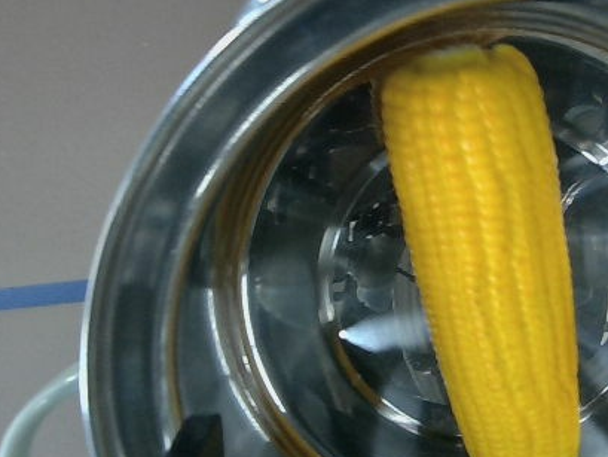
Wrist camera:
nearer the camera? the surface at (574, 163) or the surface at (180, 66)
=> surface at (574, 163)
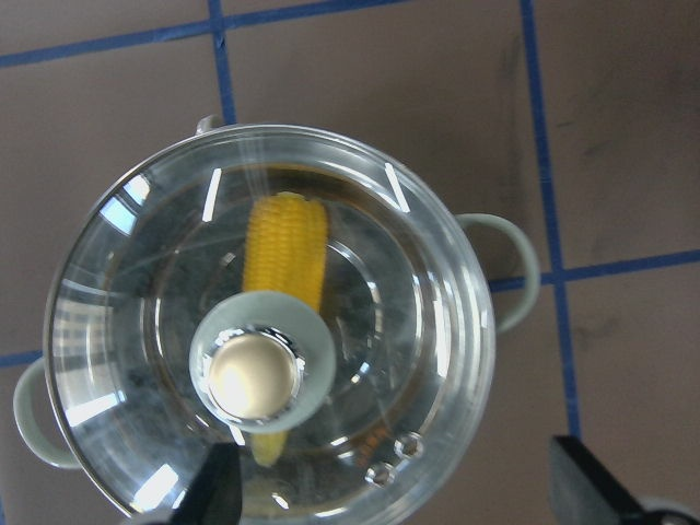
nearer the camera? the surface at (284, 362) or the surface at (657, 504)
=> surface at (284, 362)
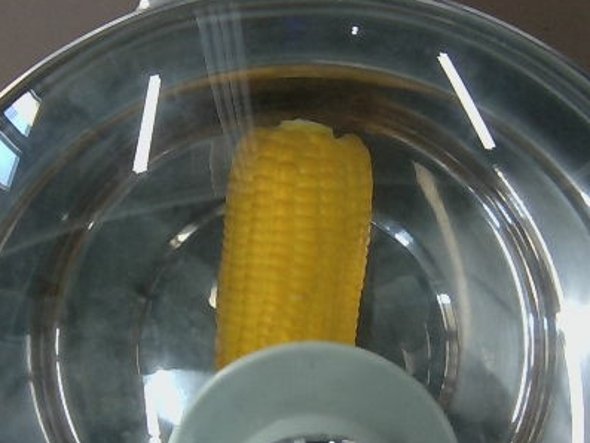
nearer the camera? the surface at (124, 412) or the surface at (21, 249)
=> surface at (21, 249)
